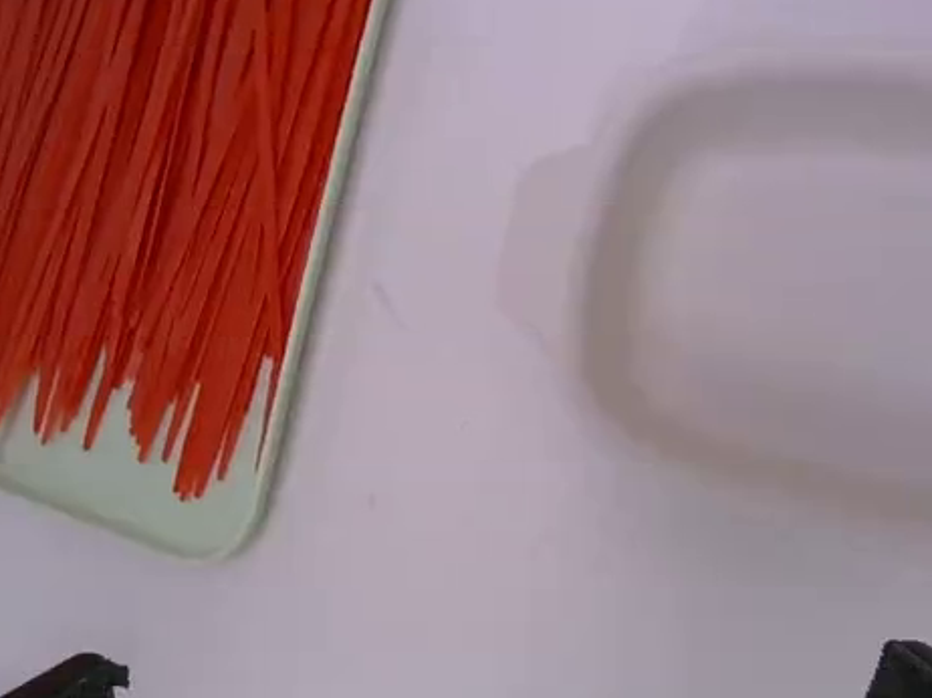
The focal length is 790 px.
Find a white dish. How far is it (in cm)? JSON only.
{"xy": [856, 293], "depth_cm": 27.1}
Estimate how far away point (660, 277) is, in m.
0.290
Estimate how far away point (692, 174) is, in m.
0.287
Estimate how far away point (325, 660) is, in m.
0.328
